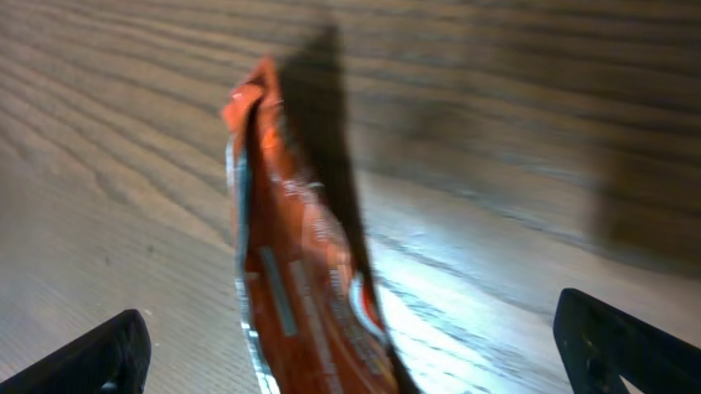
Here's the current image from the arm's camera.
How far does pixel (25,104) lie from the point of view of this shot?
9.2in.
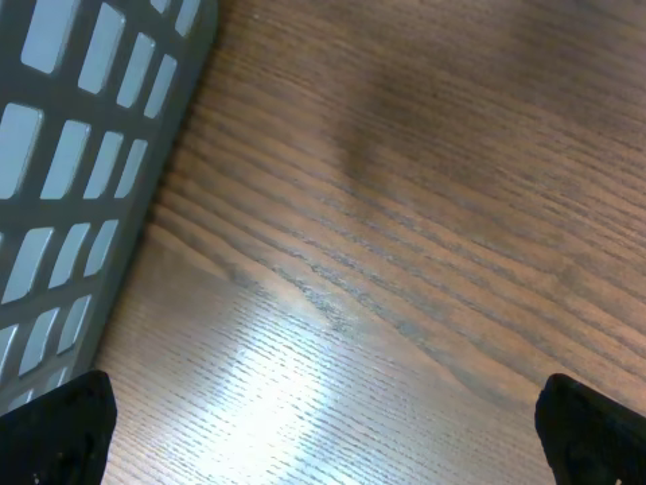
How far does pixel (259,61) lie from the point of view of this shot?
9.0in.
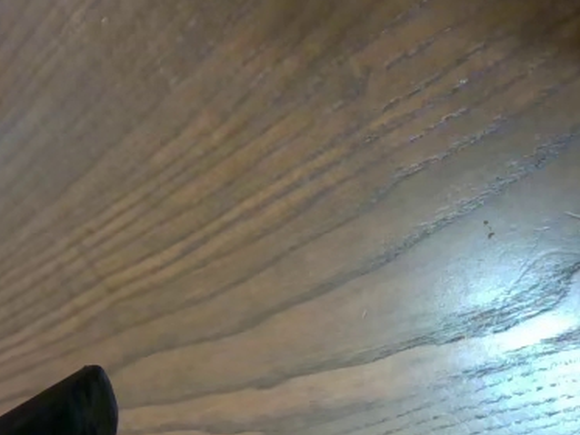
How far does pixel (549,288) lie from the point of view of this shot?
5.4in.
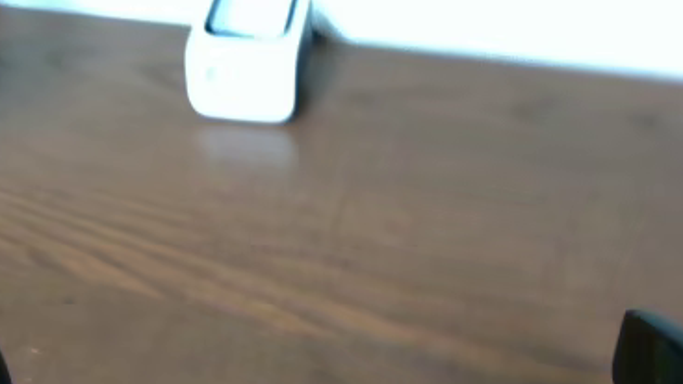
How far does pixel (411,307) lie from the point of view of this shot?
13.6in.
